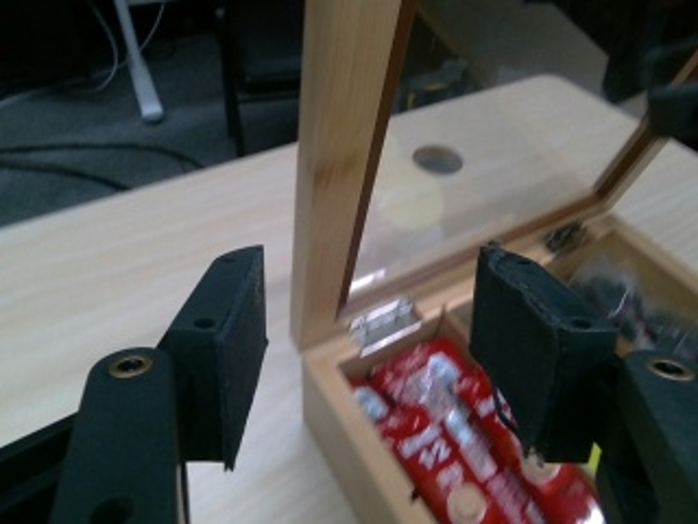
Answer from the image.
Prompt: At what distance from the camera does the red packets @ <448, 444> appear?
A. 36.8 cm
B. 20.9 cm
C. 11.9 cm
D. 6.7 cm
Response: B

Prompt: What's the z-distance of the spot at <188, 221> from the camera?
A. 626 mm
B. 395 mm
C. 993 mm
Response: B

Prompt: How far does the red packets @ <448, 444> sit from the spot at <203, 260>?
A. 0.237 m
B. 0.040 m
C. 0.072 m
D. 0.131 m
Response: A

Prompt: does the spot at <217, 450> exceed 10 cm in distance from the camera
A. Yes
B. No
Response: B

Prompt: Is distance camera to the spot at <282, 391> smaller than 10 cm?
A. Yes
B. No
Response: B

